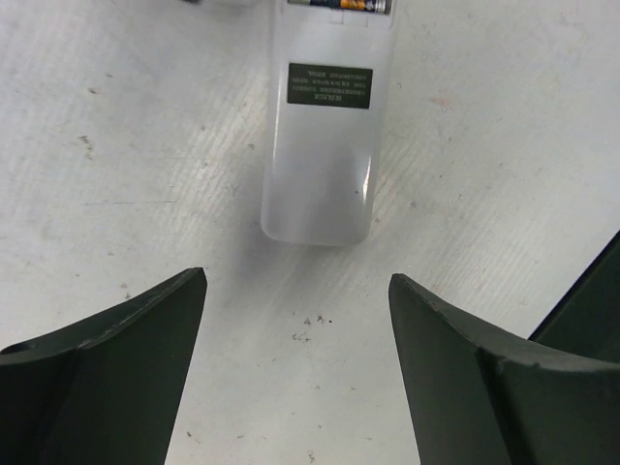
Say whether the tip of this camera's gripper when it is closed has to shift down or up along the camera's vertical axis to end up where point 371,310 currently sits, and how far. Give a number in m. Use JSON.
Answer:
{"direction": "down", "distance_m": 0.025}

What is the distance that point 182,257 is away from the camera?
205 millimetres

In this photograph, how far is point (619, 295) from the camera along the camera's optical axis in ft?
0.715

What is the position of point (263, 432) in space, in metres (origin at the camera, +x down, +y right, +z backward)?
(0.123, -0.028, -0.238)

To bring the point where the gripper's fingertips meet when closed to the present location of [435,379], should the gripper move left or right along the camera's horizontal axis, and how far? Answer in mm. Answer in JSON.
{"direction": "right", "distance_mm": 37}

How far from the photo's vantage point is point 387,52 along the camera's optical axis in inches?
6.55

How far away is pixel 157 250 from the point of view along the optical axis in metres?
0.204

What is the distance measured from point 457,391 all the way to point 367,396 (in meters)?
0.166

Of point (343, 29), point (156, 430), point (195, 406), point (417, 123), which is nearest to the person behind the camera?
point (156, 430)

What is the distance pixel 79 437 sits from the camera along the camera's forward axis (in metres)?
0.072

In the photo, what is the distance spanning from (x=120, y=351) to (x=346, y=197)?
0.122 metres

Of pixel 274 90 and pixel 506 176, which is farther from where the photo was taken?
pixel 506 176

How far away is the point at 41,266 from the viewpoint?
0.204m

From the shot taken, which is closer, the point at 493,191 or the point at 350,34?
the point at 350,34

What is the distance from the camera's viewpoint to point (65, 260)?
203 millimetres

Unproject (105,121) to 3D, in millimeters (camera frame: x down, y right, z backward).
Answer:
(-56, -99, -185)

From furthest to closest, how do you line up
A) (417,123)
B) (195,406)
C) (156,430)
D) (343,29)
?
(195,406) > (417,123) > (343,29) > (156,430)

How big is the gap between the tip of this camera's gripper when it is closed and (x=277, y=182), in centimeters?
5.2

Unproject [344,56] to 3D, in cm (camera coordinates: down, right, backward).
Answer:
(-7.8, 1.6, -16.5)

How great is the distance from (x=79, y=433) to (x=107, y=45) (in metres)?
0.172

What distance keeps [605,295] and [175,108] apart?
0.258m

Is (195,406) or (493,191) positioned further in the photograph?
(195,406)

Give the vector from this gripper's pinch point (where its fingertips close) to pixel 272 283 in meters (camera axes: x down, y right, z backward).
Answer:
(0.009, -0.014, -0.061)

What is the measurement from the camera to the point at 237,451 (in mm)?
242

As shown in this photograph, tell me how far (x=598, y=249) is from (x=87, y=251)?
281 millimetres

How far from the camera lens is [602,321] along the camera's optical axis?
0.729ft

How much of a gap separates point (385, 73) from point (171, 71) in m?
0.100
